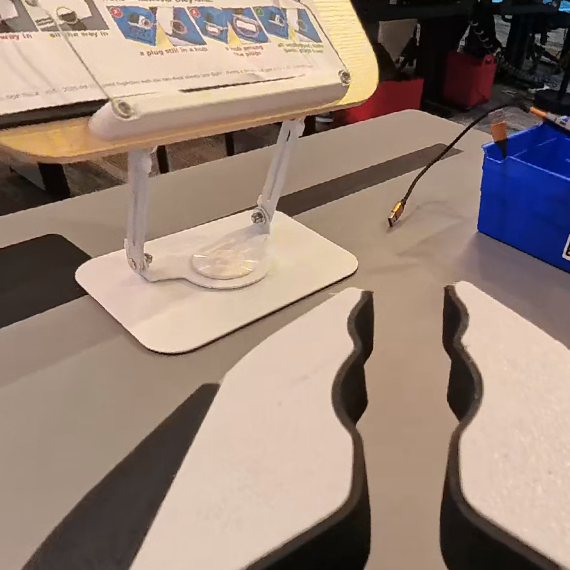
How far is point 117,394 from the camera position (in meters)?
0.403

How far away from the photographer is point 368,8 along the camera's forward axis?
8.099 feet

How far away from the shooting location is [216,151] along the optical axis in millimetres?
2687

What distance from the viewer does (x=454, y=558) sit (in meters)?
0.069

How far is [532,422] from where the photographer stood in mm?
76

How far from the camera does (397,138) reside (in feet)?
2.825

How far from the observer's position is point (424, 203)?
2.179ft

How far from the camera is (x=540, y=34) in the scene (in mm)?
4253

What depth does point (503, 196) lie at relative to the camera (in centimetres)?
55.1
